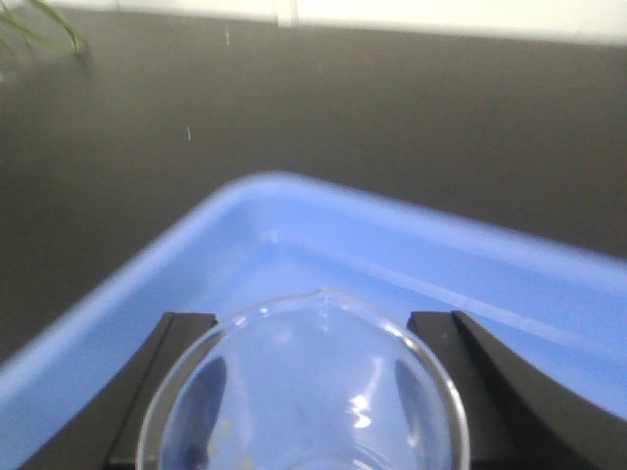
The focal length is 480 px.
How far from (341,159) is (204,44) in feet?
1.306

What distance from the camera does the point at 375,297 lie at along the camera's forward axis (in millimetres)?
251

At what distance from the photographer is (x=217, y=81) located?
55.2 cm

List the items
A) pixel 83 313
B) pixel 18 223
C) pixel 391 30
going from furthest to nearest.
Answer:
pixel 391 30 → pixel 18 223 → pixel 83 313

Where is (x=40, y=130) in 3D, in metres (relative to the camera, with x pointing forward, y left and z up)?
(0.504, 0.284, 0.093)

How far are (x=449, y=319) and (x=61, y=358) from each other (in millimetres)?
179

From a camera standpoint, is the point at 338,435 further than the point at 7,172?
No

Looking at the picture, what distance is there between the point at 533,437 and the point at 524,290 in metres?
0.152

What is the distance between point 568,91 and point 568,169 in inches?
5.05

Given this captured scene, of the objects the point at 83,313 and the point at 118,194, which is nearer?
the point at 83,313

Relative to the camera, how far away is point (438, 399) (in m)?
0.086

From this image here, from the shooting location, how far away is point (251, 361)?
10.5 cm

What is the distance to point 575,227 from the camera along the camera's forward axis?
0.283m

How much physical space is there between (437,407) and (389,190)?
0.842 ft

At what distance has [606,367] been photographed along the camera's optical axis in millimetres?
206

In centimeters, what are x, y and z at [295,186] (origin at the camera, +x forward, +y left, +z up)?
(28.6, 1.2, 2.0)

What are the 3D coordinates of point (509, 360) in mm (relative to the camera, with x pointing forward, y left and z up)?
(92, -36, -26)

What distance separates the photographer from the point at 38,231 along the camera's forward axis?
0.351 m

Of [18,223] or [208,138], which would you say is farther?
[208,138]

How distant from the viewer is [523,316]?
220mm

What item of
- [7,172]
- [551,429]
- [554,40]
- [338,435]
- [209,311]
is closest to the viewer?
[551,429]

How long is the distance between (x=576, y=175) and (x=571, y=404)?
28.4 cm

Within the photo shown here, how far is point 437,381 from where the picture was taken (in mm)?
89
